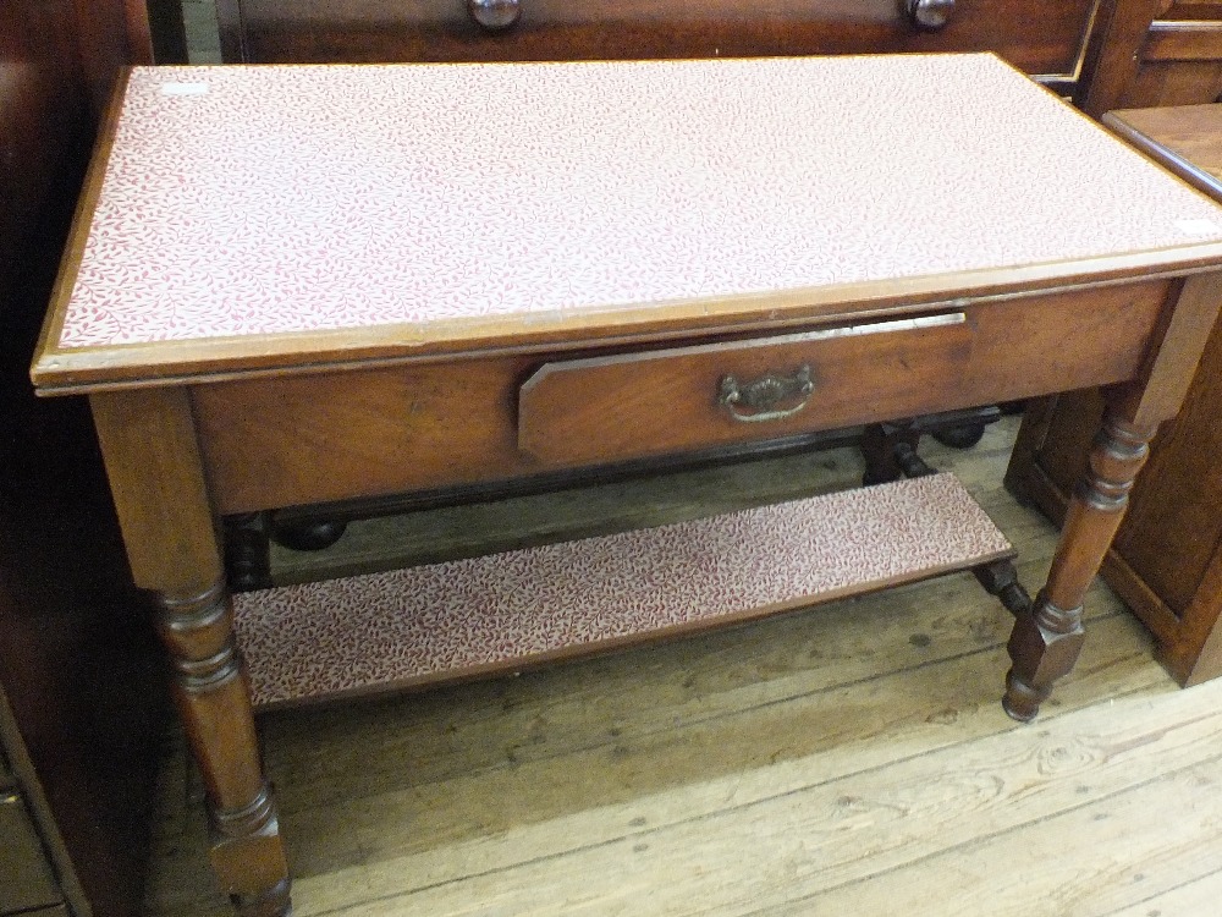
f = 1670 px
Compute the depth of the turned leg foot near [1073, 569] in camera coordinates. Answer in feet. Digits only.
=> 6.9
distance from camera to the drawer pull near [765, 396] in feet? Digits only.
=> 5.6
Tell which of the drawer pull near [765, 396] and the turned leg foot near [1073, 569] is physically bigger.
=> turned leg foot
